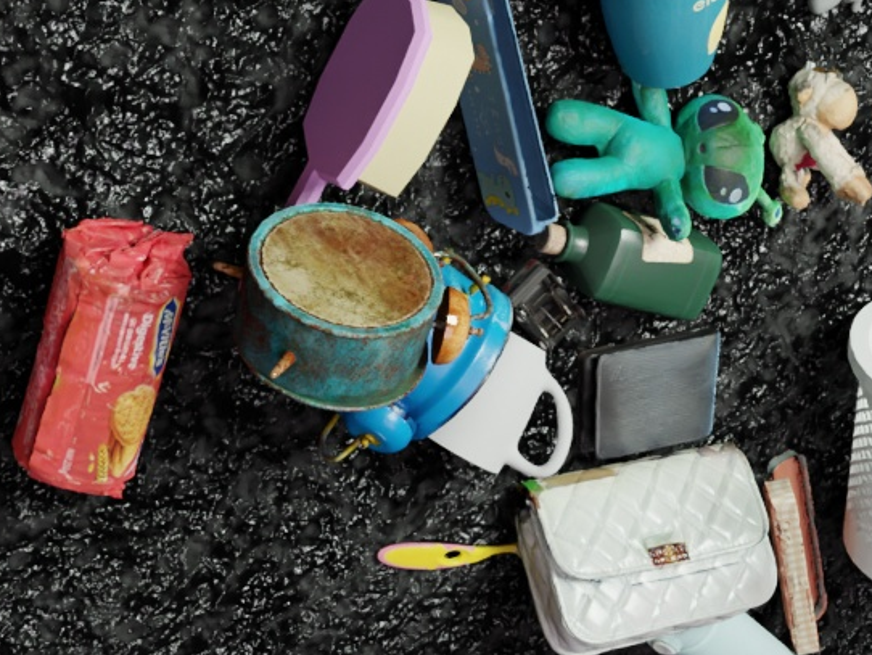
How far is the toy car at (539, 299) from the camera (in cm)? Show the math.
Opposite edges: (511, 281), (568, 332)
Physical size ≈ 5.3 cm
Size in the image = √((568 - 511)² + (332 - 281)²) = 76 px
Focal length ≈ 1480 px
Distance from the camera = focal length · physical size / size in the image = 1480 · 5.3 / 76 = 103.2 cm
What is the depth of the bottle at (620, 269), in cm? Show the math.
Opposite edges: (546, 233), (714, 286)
Physical size ≈ 12.3 cm
Size in the image = √((714 - 546)² + (286 - 233)²) = 176 px
Distance from the camera = focal length · physical size / size in the image = 1480 · 12.3 / 176 = 103.4 cm
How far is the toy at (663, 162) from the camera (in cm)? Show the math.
Opposite edges: (550, 166), (763, 166)
Physical size ≈ 14.6 cm
Size in the image = 763 - 550 = 213 px
Distance from the camera = focal length · physical size / size in the image = 1480 · 14.6 / 213 = 101.4 cm
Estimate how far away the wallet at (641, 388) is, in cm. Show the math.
Opposite edges: (580, 397), (715, 397)
Physical size ≈ 10.2 cm
Size in the image = 715 - 580 = 135 px
Distance from the camera = focal length · physical size / size in the image = 1480 · 10.2 / 135 = 111.8 cm
